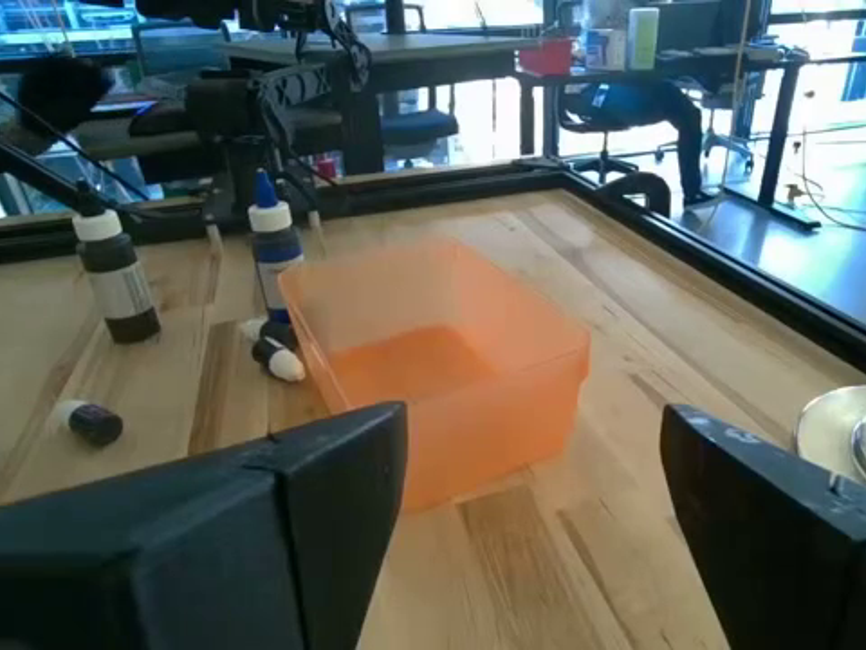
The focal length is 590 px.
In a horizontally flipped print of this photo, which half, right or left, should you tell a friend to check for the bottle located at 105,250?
Right

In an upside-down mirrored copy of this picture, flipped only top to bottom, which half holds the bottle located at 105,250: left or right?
Left

